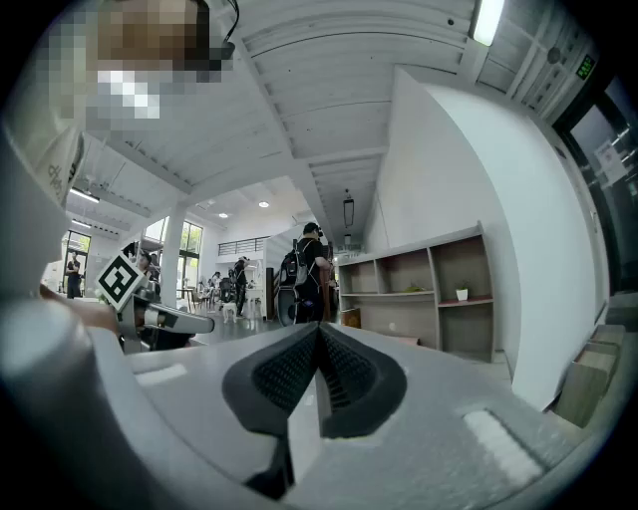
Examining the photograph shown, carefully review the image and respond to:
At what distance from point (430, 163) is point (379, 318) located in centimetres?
113.9

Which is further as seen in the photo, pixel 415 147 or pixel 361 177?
pixel 361 177

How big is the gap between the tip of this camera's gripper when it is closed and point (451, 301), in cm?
78.1

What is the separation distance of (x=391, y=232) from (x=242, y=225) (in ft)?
21.101

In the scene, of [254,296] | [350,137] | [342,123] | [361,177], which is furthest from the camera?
[254,296]

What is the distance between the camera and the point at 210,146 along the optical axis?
144.9 cm

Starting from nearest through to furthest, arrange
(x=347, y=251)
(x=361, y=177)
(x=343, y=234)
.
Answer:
(x=361, y=177), (x=343, y=234), (x=347, y=251)

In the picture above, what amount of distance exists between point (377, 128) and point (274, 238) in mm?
3539

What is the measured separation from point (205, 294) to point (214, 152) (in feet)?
16.355

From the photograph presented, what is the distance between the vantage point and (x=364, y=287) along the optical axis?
102.6cm

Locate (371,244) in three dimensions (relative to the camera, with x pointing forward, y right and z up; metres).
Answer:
(3.636, 1.319, 0.103)

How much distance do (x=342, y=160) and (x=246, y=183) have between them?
1459 mm

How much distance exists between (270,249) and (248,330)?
2032mm

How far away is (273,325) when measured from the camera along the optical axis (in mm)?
2942

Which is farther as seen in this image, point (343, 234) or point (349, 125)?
point (343, 234)

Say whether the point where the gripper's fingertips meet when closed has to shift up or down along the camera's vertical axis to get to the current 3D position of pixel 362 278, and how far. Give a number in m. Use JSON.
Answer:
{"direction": "down", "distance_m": 0.162}

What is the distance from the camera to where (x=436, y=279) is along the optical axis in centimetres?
58.9

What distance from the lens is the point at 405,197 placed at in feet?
4.614

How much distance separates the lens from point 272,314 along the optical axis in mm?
3296

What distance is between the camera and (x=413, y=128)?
91.4 cm

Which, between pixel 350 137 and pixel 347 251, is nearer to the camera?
pixel 350 137

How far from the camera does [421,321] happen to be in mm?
692

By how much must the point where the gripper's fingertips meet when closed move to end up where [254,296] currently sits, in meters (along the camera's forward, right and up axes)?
(3.463, -1.623, -1.167)

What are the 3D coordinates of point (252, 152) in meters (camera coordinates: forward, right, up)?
(1.688, -0.866, 1.261)

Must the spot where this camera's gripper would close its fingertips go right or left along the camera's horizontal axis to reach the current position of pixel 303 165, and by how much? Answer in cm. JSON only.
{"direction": "left", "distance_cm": 19.6}

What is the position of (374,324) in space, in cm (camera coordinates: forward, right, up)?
(92.4, 37.9, -51.5)

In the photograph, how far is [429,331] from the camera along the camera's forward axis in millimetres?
645
